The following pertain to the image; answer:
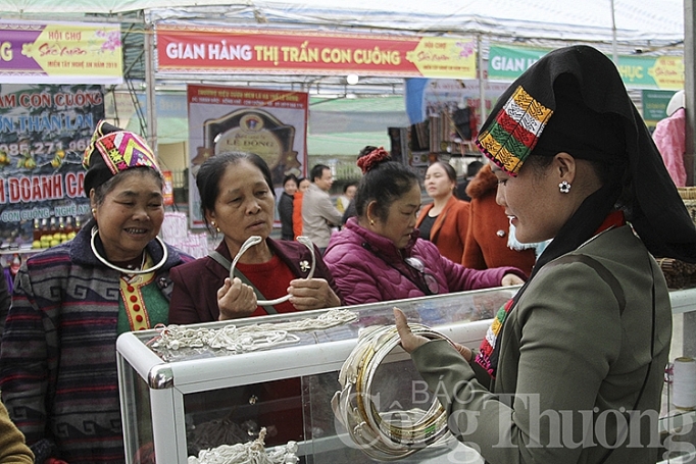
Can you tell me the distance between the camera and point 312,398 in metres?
1.43

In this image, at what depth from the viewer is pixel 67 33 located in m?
4.32

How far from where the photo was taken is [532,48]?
614 cm

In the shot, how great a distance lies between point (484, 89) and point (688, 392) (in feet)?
16.0

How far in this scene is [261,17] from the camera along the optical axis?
5016 millimetres

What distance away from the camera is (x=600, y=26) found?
20.9 ft

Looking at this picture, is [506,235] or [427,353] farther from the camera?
[506,235]

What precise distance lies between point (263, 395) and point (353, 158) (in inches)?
316

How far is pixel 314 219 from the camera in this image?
7.11 m

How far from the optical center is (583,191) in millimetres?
1132

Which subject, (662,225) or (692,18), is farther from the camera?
(692,18)

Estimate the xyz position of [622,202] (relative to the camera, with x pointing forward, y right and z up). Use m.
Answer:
(1.16, 0.48, 0.05)

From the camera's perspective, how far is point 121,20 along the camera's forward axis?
180 inches

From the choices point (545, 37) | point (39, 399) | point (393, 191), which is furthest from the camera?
point (545, 37)

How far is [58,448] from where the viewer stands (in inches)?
76.3

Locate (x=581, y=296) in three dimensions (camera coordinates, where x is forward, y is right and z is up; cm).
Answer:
(101, 36, -10)

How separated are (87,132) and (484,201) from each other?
114 inches

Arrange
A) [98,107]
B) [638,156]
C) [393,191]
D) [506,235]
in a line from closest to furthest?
[638,156] < [393,191] < [506,235] < [98,107]

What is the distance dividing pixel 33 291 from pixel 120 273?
25 centimetres

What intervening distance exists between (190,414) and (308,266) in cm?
86

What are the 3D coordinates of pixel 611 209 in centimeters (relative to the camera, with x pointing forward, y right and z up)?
(113, 45, 4)

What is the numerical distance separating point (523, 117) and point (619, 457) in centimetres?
59
